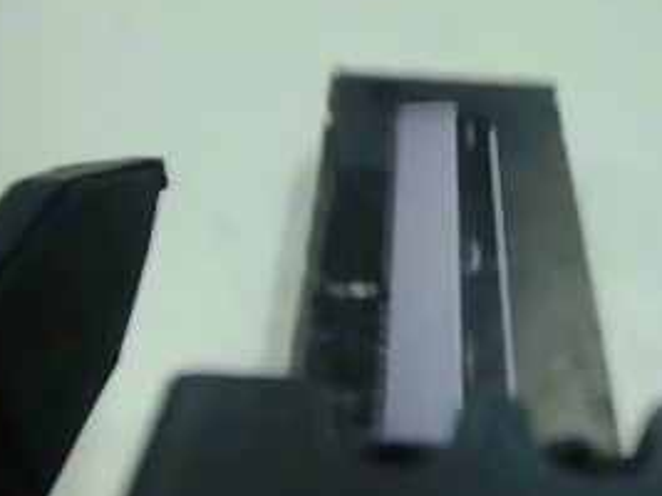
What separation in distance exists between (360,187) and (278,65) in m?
0.08

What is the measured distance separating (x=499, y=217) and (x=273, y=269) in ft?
0.17

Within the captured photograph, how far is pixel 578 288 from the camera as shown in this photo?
127 millimetres

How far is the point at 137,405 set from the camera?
14.5 cm

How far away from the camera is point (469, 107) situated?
0.523 ft

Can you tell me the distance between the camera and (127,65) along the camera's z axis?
21.1 centimetres

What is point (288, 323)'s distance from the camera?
0.510ft

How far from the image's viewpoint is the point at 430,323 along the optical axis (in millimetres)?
124

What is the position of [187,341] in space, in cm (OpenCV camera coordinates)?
(-2.9, 1.9, 15.4)

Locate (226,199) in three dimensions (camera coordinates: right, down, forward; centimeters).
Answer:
(-2.4, -1.1, 17.8)

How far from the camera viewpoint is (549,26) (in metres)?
0.22

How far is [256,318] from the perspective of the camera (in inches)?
6.17

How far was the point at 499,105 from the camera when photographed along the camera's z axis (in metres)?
0.16

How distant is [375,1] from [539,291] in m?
0.14

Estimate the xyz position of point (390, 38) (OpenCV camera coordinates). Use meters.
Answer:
(0.018, -0.062, 0.217)

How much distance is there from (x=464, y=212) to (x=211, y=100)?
0.09 metres
